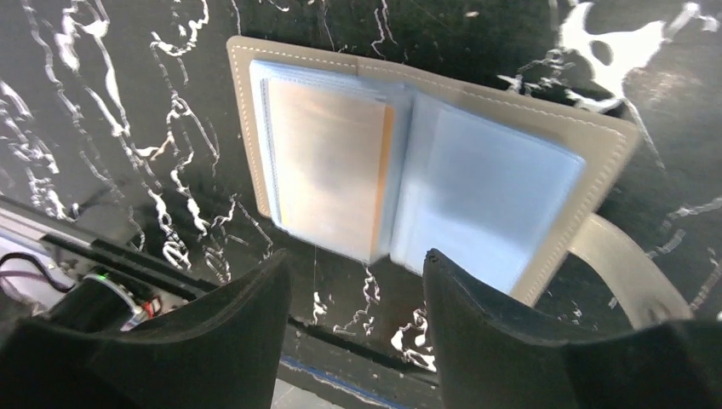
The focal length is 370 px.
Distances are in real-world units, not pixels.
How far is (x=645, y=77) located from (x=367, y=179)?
0.343 feet

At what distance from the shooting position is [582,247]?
15.4 cm

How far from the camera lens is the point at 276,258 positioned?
0.425 feet

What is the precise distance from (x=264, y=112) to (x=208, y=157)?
0.07 meters

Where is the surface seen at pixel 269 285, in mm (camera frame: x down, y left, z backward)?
(23, 28, -110)

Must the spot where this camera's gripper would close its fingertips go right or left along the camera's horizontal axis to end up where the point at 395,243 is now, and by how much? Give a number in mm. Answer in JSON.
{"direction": "right", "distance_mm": 19}

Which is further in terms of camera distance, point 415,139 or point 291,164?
point 291,164

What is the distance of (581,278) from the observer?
17.5 cm

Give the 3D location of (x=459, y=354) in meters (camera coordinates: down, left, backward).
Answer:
(0.038, -0.025, -0.096)

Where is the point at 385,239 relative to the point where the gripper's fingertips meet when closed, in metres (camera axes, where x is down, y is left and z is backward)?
(-0.003, -0.014, -0.040)

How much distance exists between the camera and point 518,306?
88mm

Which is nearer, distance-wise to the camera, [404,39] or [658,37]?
[658,37]

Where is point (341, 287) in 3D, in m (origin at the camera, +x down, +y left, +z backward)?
(0.054, 0.014, -0.254)

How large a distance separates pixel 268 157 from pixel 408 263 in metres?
0.09

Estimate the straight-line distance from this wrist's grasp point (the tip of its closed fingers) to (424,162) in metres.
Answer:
0.05

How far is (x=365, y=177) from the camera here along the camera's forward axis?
0.541ft

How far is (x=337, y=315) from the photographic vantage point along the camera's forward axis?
281mm

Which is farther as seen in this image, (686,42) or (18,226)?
(18,226)

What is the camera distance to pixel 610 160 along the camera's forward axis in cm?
13.2

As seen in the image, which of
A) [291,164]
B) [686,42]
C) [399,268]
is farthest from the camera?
[399,268]

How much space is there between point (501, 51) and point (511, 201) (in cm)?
5.5

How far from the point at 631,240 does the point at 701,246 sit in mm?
32

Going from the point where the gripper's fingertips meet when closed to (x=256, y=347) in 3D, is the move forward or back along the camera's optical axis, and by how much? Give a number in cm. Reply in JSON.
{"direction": "back", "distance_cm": 5.1}

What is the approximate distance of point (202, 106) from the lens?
19.3 cm

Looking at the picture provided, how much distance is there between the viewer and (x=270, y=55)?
0.15m

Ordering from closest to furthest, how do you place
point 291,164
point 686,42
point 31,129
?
point 686,42
point 291,164
point 31,129

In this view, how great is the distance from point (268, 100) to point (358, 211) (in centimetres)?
6.4
